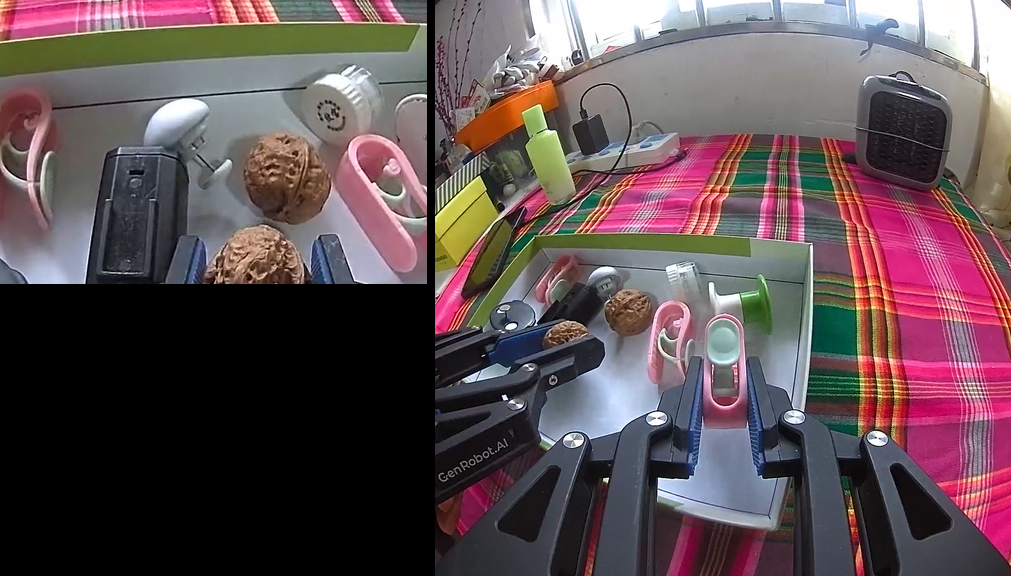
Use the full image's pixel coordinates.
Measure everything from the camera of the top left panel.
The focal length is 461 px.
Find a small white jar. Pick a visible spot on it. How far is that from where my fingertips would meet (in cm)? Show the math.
Where the fingertips would meet: at (256, 251), depth ~ 13.1 cm
Small white jar: at (344, 103), depth ~ 15.9 cm
Ahead = object depth - fingertip depth = 15.9 - 13.1 = 2.8 cm
Right of the fingertips ~ 3.1 cm
Down from the fingertips ~ -4.5 cm
Straight-line distance = sqrt(ahead**2 + right**2 + down**2) = sqrt(2.8**2 + 3.1**2 + (-4.5)**2) = 6.1 cm
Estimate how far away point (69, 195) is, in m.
0.14
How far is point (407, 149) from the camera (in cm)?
17.5
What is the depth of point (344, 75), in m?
0.17
